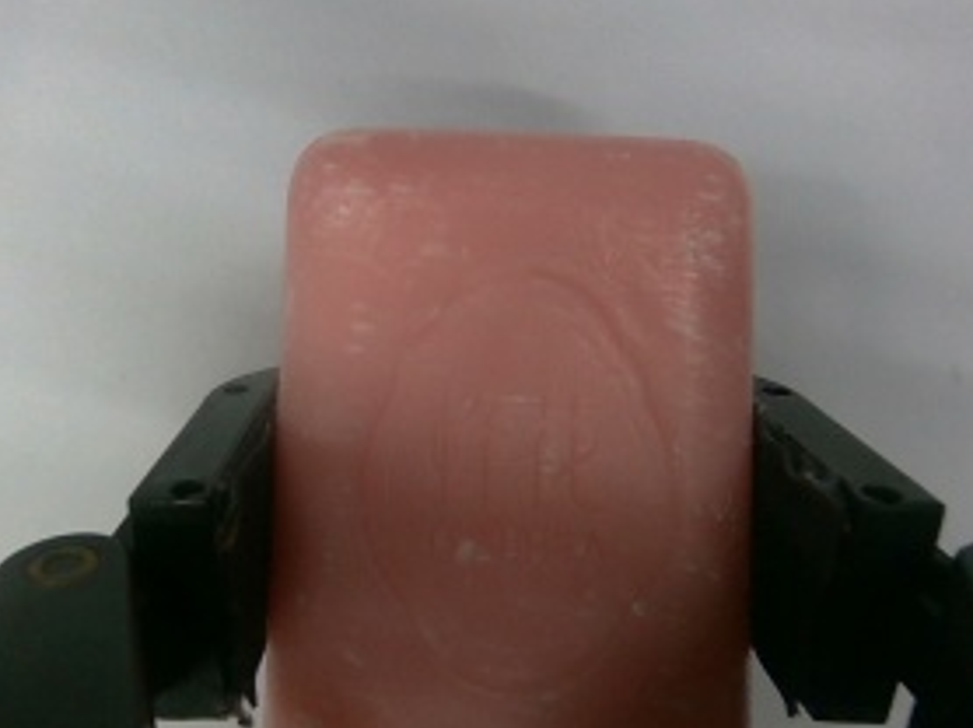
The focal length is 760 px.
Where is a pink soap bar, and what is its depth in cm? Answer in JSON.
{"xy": [509, 593], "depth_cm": 6.8}
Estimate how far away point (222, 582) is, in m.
0.07
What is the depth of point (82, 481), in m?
0.13
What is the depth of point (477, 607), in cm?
6.8
